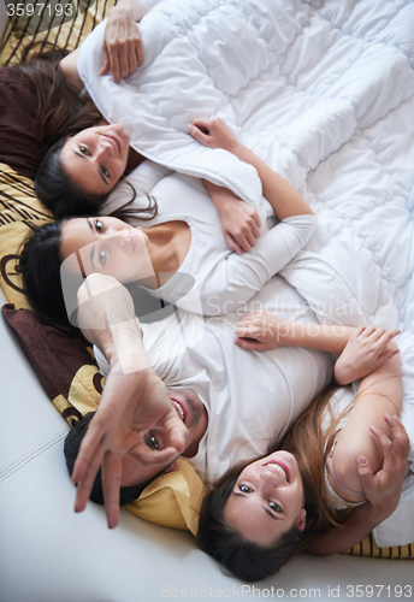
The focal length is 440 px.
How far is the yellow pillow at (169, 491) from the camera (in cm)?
72.6
